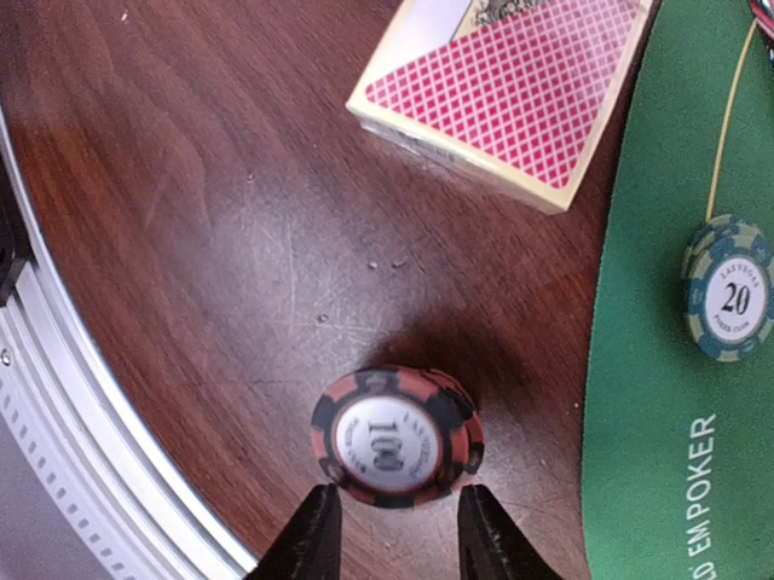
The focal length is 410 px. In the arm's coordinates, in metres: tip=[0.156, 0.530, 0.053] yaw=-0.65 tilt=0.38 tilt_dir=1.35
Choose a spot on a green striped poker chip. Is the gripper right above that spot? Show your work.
Green striped poker chip: at (732, 274)
Going straight down, the gripper lands at: (400, 503)
Offset right in the image ≈ 0.100 m
Offset up in the image ≈ 0.056 m
Image right, in the arm's axes = (cos(yaw), sin(yaw)) = (cos(-0.65), sin(-0.65)) = (0.796, -0.605)
Image up, in the arm's axes = (-sin(yaw), cos(yaw)) = (0.605, 0.796)
Move = offset right × image right + offset up × image up = 0.100 × (0.796, -0.605) + 0.056 × (0.605, 0.796) = (0.113, -0.016) m
Target = tip + move = (0.156, 0.530) + (0.113, -0.016) = (0.269, 0.514) m
Length of the move = √(0.113² + (-0.016)²) = 0.114 m
Lined up (within 0.02 m)? 0.114 ≥ 0.02, so no
